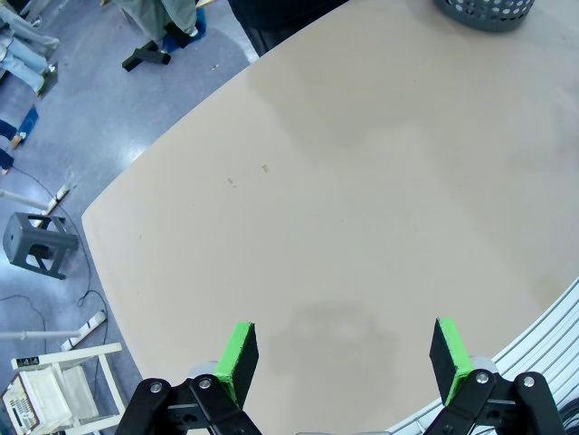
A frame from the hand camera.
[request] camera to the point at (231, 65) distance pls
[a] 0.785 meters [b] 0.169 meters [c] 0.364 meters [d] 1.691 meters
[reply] [d]
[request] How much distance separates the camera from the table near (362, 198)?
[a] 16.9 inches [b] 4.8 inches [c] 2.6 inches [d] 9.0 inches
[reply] [a]
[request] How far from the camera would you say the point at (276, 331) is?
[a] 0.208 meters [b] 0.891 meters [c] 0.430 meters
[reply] [c]
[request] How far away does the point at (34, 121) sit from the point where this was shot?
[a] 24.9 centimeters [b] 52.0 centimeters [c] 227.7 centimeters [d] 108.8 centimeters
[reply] [c]
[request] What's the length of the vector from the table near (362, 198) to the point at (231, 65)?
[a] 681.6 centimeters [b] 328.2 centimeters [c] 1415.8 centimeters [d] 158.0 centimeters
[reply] [d]
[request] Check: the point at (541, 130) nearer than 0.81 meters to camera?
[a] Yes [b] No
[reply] [a]
